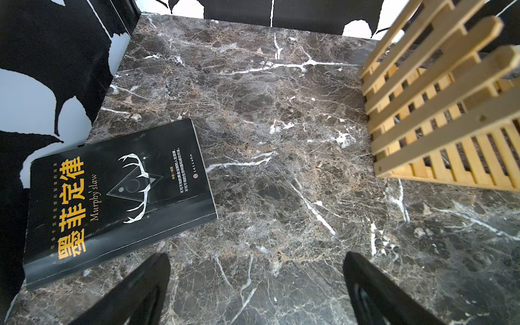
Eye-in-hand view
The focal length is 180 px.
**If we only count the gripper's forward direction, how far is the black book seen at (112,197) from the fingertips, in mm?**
123 millimetres

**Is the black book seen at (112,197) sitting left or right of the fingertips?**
left

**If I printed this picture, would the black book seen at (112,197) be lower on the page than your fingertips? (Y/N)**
N

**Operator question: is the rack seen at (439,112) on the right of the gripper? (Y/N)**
Y

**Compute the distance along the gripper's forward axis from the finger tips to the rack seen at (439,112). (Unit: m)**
0.134 metres

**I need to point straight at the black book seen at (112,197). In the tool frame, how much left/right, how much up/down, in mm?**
left 181 millimetres, down 59 millimetres

